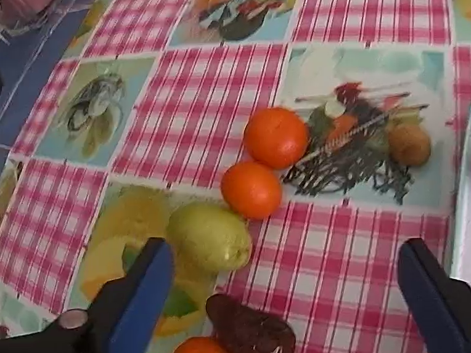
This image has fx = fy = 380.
Query: The green fruit @ 207,234 length? In millimetres, please. Leave out the unit.
Result: 51
